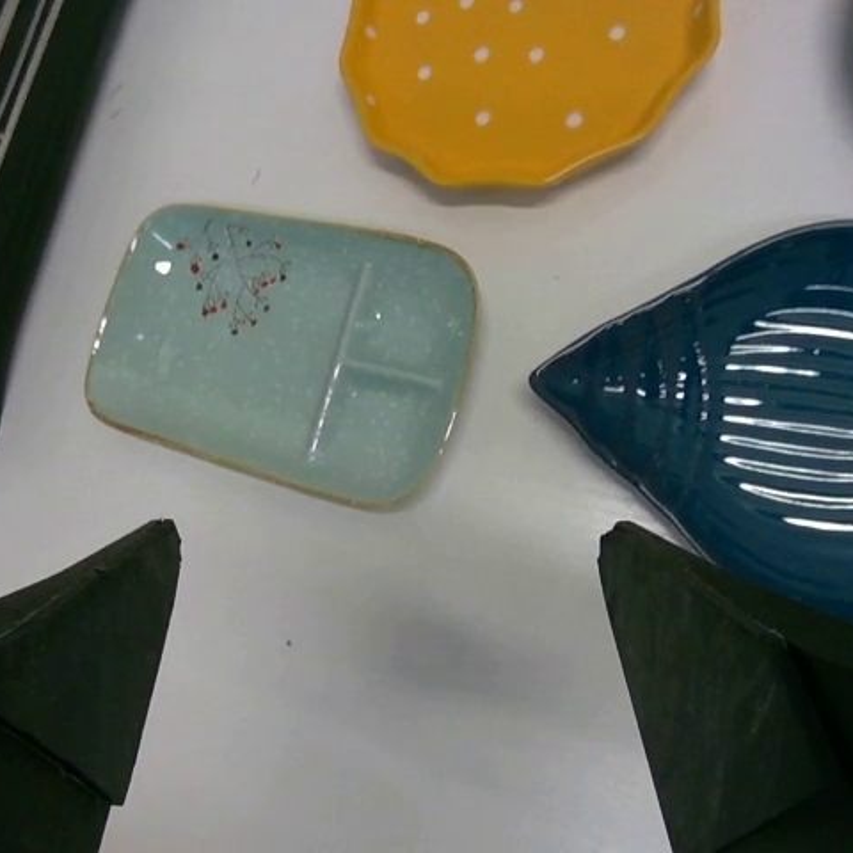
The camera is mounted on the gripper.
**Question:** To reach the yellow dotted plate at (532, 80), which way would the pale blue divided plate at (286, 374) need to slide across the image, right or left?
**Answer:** right

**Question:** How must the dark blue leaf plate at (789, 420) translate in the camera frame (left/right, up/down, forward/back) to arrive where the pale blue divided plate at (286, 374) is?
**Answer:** left by 8.7 in / up by 1.0 in / forward by 3.4 in

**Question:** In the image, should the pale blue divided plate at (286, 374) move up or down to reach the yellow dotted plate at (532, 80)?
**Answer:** up

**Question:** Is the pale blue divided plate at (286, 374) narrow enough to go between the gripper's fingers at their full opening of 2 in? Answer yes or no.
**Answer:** no

